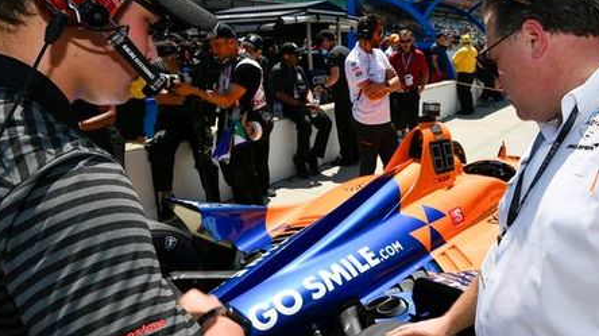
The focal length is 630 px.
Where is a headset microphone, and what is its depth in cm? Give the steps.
Pixel: (139, 62)
Edge pixels: (109, 30), (163, 89)
Apparent span = sqrt((163 - 109)^2 + (89 - 30)^2) = 80 px
Real span: about 9.4 cm
Distance from the camera = focal length * real span / apparent span = 630 * 9.4 / 80 = 74.0 cm
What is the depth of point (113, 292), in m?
0.580
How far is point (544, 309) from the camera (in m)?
0.790
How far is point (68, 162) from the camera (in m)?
0.621
